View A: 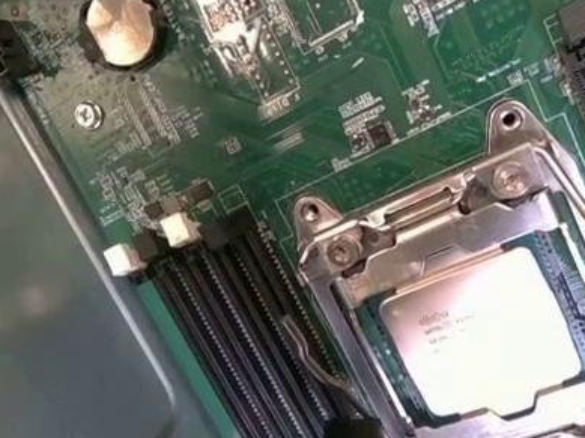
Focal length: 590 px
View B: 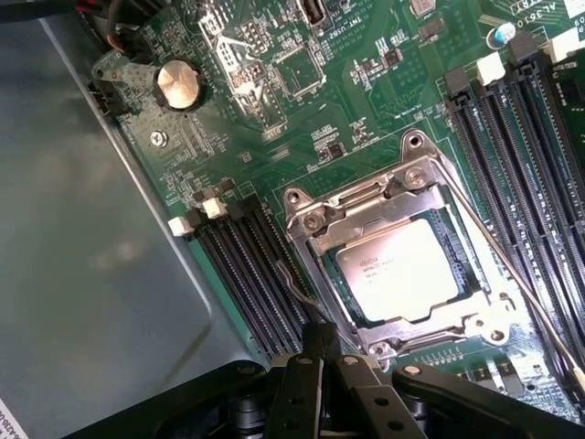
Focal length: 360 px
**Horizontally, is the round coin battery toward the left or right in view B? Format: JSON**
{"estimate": "left"}

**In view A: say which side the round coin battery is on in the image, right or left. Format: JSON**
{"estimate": "left"}

